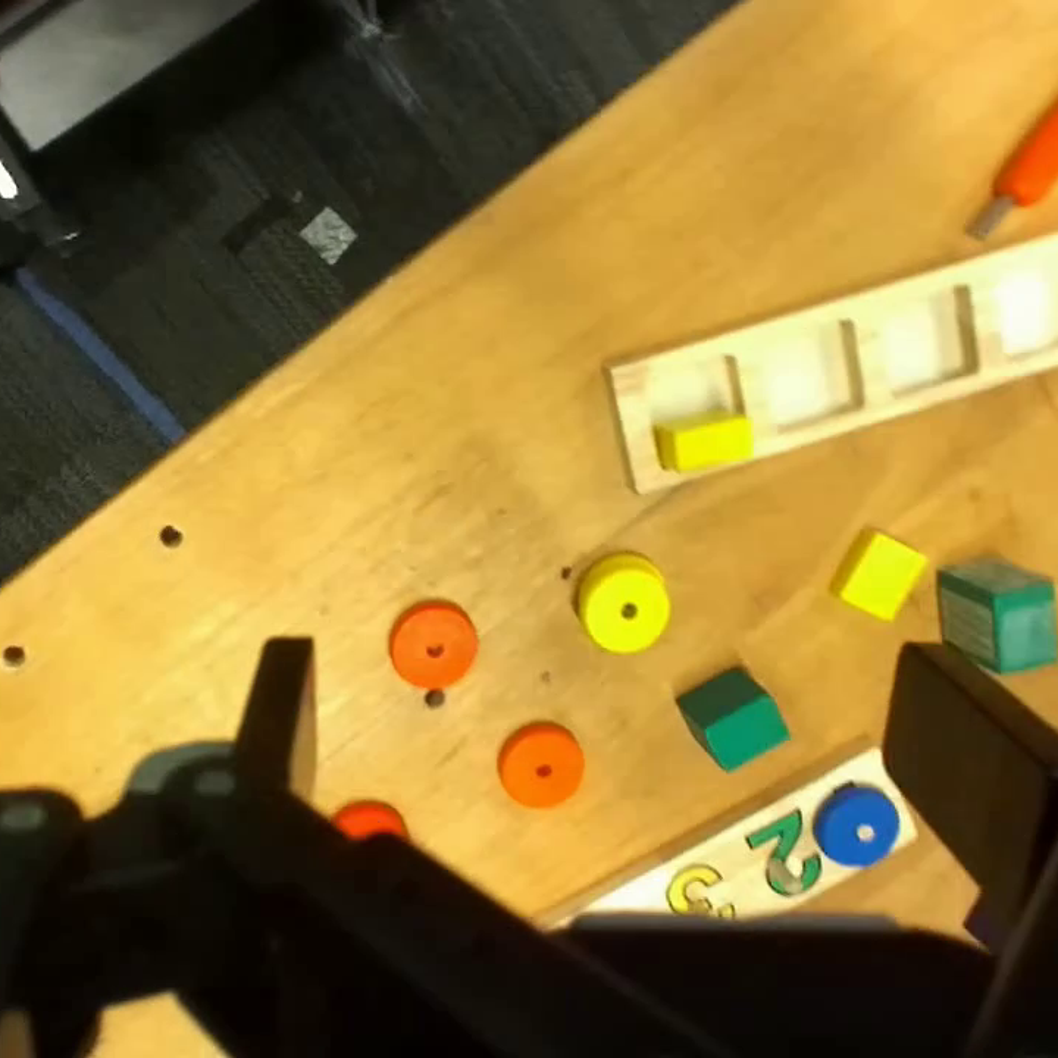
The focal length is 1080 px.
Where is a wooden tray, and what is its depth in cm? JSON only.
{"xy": [870, 357], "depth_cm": 44.1}
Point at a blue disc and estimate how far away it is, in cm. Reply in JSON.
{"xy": [855, 826], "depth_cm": 48.2}
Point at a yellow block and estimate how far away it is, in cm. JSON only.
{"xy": [707, 441], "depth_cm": 42.1}
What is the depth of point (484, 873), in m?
0.49
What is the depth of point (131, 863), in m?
0.11
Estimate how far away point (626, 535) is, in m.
0.46
